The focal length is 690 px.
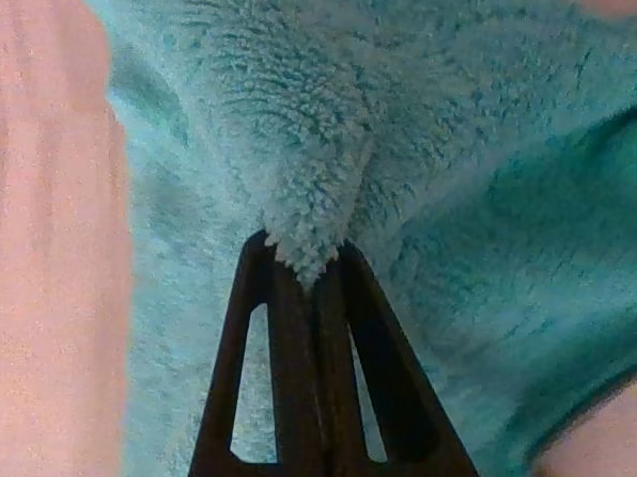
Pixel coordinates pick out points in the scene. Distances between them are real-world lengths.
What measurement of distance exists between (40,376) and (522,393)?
0.141 m

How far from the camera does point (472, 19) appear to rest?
0.180 m

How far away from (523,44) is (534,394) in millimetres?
92

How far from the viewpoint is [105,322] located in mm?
200

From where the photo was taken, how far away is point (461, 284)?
0.180m

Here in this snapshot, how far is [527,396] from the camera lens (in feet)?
0.626

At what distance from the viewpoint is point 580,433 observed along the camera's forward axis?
0.200 meters

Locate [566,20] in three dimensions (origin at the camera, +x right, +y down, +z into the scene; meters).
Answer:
(0.062, -0.055, 0.183)

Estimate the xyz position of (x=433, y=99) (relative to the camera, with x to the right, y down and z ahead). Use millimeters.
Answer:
(27, -33, 170)

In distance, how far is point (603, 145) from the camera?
194mm

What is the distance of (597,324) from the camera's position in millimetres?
191

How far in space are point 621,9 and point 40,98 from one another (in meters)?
0.173

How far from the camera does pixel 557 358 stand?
0.628 feet

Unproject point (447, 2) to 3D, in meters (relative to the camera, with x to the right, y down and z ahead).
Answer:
(0.032, -0.059, 0.180)

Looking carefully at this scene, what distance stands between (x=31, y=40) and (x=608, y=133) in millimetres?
170

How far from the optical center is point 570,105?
0.589 ft
